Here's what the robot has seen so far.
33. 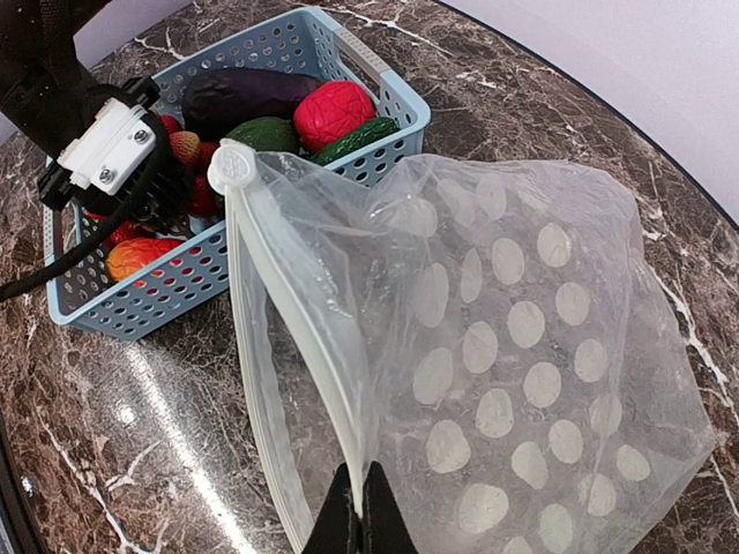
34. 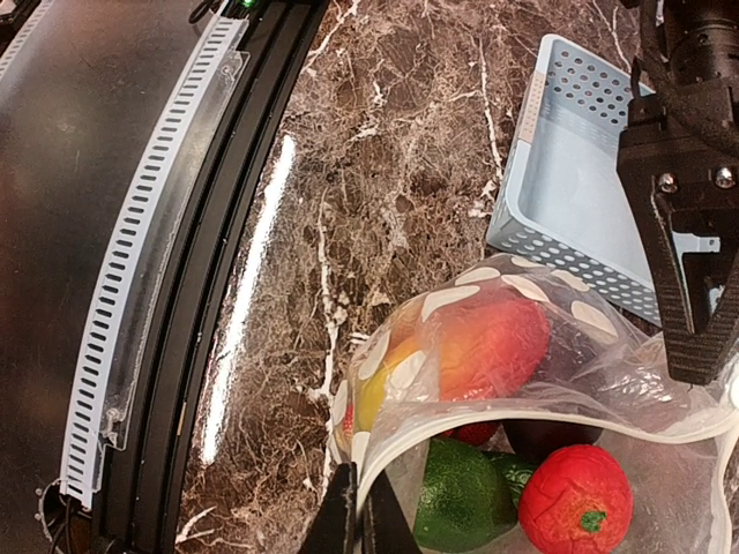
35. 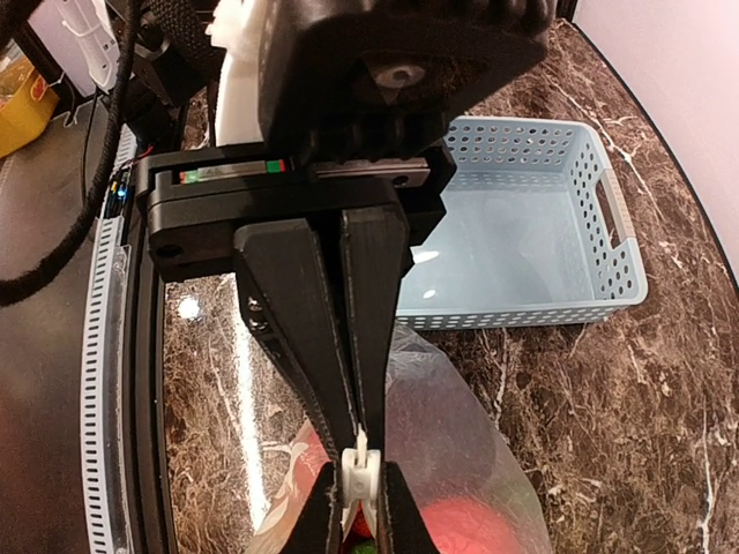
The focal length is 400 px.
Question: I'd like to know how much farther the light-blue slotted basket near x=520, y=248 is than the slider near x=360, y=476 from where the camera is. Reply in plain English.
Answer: The extra depth of the light-blue slotted basket near x=520, y=248 over the slider near x=360, y=476 is 315 mm.

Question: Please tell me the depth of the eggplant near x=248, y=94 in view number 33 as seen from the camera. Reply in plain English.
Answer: The distance from the camera to the eggplant near x=248, y=94 in view number 33 is 301 mm.

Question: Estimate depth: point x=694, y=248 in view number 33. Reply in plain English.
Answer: The distance between the camera and point x=694, y=248 in view number 33 comes out to 268 mm.

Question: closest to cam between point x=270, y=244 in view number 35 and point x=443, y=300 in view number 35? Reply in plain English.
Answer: Comparing point x=270, y=244 in view number 35 with point x=443, y=300 in view number 35, the nearer to the camera is point x=270, y=244 in view number 35.

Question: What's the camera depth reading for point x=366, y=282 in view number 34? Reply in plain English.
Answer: The range from the camera to point x=366, y=282 in view number 34 is 321 mm.

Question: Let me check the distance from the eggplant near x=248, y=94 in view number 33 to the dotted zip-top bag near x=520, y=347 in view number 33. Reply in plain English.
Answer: As the crow flies, the eggplant near x=248, y=94 in view number 33 to the dotted zip-top bag near x=520, y=347 in view number 33 is 289 mm.

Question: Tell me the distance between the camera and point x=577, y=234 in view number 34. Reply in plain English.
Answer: The distance from the camera to point x=577, y=234 in view number 34 is 336 mm.

